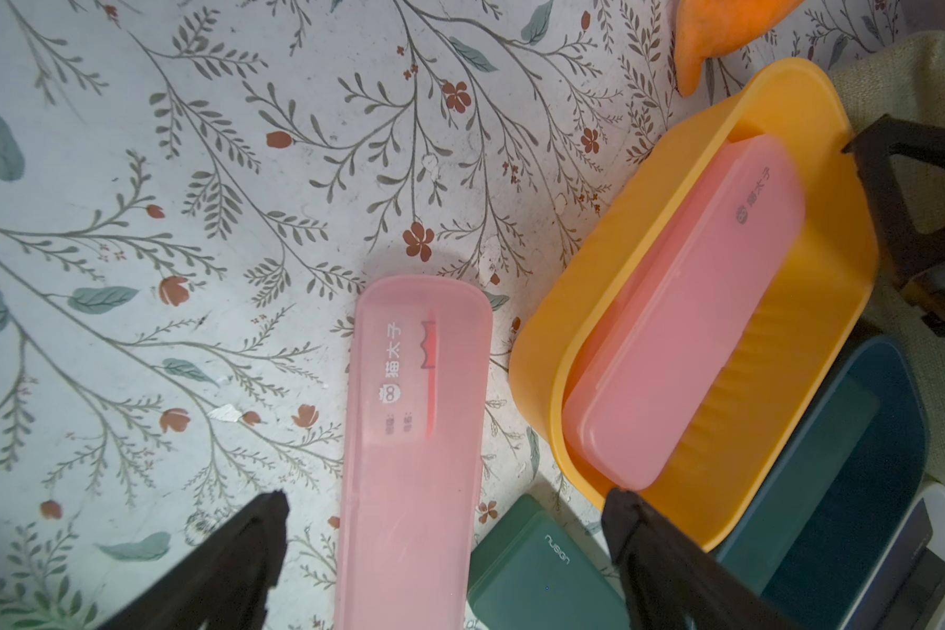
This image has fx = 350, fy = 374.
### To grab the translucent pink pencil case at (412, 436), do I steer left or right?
left

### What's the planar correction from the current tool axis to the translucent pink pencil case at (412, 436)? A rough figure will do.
0.02 m left, then 0.05 m down

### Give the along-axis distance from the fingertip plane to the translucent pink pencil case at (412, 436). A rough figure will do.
0.07 m

